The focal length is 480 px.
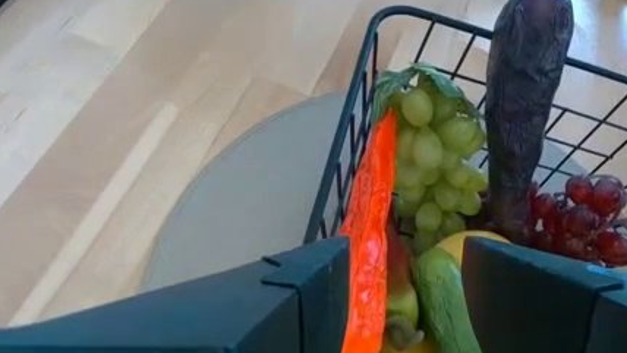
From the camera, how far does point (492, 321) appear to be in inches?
3.49

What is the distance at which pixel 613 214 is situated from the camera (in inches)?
10.76

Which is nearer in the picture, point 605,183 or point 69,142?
point 605,183

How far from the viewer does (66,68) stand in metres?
0.37

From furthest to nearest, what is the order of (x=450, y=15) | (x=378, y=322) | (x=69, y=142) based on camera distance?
(x=450, y=15) > (x=69, y=142) > (x=378, y=322)

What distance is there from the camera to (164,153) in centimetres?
35.0

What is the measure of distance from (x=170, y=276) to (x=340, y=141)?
15.2 cm

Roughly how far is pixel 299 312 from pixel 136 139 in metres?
0.32

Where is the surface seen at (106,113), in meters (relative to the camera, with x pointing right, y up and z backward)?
(-0.148, 0.045, -0.360)

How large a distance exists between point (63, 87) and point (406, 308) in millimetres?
294

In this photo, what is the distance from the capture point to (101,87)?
1.215 feet

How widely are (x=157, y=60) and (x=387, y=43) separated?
19.7 centimetres

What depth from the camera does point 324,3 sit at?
0.44 m

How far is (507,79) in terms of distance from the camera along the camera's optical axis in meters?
0.24

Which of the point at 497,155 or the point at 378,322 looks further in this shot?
the point at 497,155

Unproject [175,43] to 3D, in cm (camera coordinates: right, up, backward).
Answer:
(-11.1, 10.8, -40.0)

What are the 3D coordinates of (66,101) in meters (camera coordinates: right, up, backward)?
(-0.176, 0.054, -0.360)

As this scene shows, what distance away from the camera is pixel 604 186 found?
0.895 ft

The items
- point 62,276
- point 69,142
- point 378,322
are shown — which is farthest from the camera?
point 69,142

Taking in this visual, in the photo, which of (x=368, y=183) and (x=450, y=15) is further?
(x=450, y=15)

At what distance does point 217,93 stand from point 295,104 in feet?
0.20

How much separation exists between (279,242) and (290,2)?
23.4 centimetres

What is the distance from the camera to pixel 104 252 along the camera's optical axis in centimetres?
31.2
